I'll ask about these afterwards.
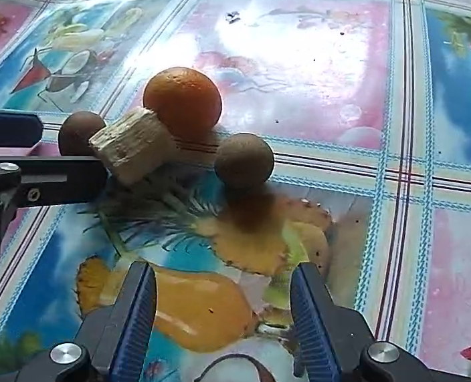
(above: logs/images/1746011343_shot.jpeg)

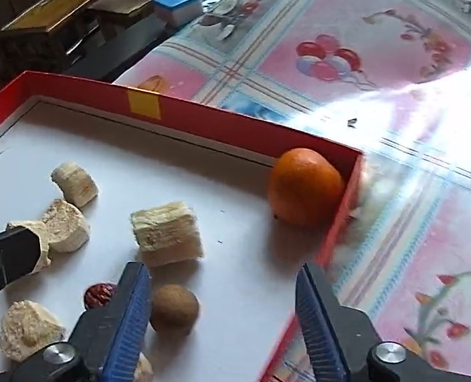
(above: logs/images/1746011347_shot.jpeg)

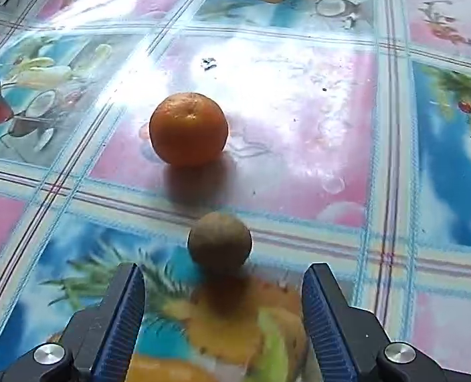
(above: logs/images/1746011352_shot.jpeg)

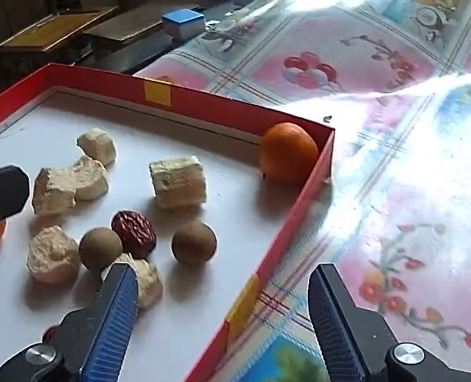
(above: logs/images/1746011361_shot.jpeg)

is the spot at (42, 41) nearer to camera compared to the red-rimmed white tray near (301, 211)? no
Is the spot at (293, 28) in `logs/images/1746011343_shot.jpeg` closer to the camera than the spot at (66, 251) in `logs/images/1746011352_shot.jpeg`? no
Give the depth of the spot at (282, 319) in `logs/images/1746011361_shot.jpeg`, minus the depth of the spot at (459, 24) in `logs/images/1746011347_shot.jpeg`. -9.0 centimeters
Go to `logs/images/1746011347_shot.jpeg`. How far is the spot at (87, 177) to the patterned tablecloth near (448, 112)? 22.1 centimeters
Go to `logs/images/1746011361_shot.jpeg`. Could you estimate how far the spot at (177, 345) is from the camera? 17.4 centimeters
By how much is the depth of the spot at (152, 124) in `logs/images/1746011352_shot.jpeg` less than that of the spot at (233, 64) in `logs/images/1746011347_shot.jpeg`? 10.5 centimeters
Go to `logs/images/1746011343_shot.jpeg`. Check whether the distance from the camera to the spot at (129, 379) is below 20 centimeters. yes
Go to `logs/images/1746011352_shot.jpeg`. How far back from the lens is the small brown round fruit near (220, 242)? 14.2 centimeters
